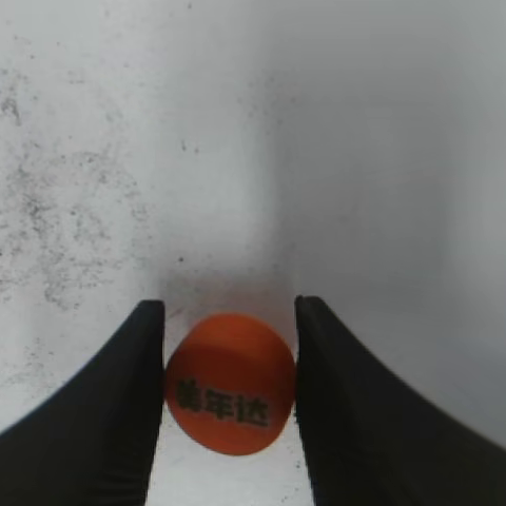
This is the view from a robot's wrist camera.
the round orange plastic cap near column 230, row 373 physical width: 26 millimeters.
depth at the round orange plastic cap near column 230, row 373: 104 millimeters.
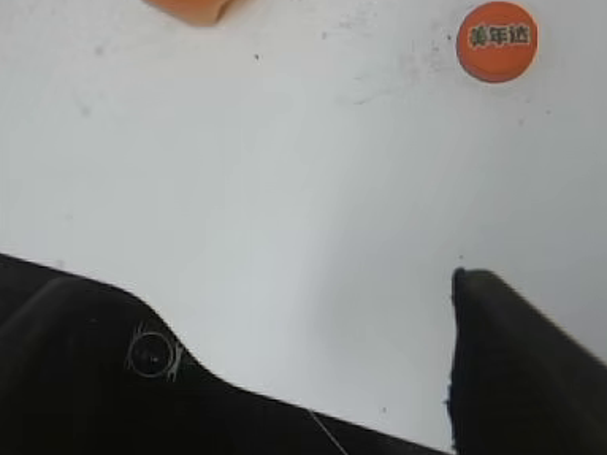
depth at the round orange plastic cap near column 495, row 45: 288 millimeters.
